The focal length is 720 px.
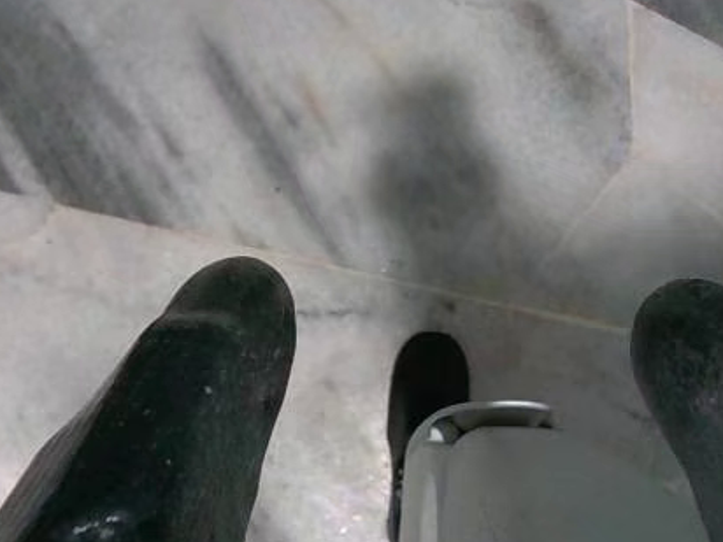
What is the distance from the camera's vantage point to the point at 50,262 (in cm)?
67.3

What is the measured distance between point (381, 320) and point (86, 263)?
27.1 cm

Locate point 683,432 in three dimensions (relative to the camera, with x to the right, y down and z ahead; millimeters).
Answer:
(40, 20, 87)

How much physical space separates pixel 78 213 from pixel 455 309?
354mm

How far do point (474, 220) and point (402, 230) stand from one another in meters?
0.066

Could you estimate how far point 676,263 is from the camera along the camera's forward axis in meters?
0.641

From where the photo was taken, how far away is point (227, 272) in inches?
3.74

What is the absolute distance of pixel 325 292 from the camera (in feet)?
2.147

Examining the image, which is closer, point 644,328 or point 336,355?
point 644,328

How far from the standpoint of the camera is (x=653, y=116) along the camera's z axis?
0.650m

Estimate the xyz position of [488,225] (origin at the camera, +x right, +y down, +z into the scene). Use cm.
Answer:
(11.6, -4.2, 65.0)

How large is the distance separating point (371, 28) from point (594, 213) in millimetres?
270

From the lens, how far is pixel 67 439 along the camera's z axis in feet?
0.215

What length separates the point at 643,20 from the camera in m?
0.657

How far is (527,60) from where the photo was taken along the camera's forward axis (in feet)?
2.164

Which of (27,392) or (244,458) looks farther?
(27,392)

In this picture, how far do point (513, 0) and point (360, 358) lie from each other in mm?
363

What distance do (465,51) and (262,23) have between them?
193 millimetres

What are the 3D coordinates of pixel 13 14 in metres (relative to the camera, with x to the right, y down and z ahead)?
(-0.328, -0.243, 0.697)

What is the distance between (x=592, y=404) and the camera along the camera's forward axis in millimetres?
635

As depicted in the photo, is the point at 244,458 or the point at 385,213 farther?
the point at 385,213
